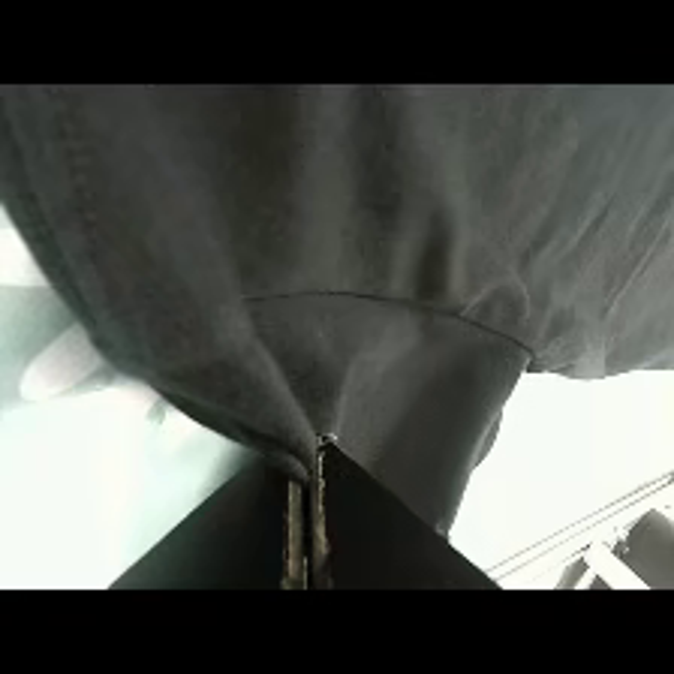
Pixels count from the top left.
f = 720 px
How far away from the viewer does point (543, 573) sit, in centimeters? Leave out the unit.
50.4
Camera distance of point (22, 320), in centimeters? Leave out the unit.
13.0
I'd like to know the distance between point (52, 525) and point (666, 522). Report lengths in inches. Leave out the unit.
22.3
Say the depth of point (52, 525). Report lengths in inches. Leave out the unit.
6.4
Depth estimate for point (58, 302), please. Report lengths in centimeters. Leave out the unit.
13.3
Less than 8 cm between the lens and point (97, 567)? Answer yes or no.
No.
